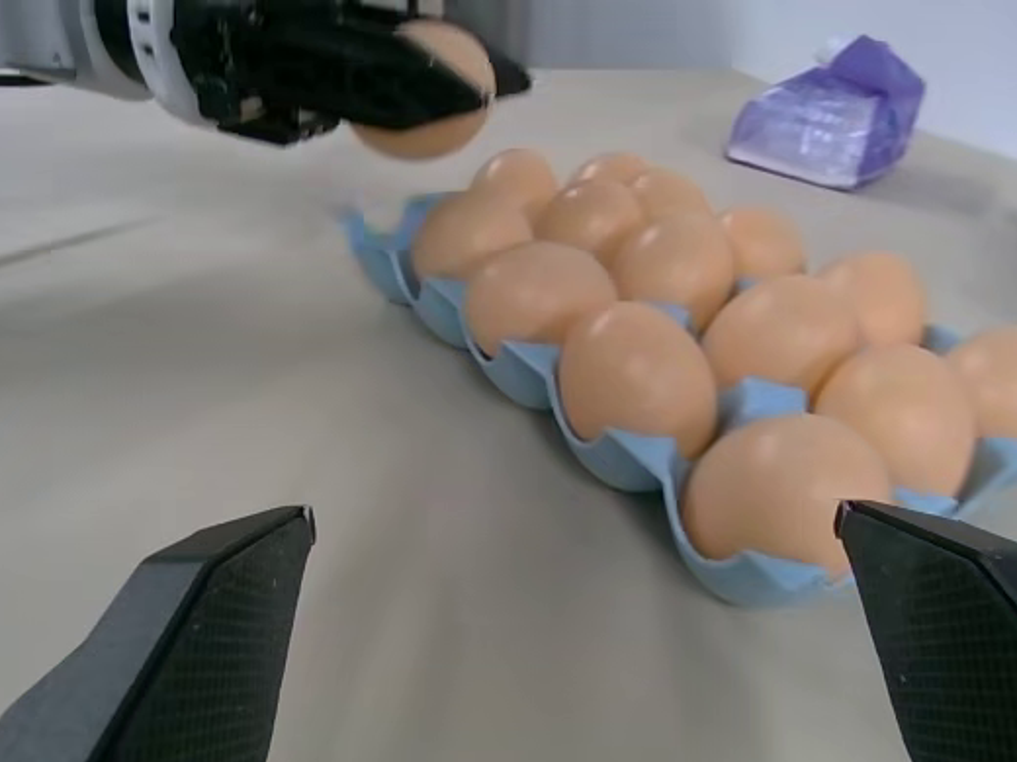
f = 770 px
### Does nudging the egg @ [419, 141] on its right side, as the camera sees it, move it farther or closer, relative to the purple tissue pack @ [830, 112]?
farther

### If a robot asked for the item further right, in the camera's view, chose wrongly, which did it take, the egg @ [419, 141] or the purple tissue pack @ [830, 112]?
the egg

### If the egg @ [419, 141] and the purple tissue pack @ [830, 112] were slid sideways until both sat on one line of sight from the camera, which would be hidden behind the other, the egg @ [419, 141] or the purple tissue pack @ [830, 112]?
the purple tissue pack

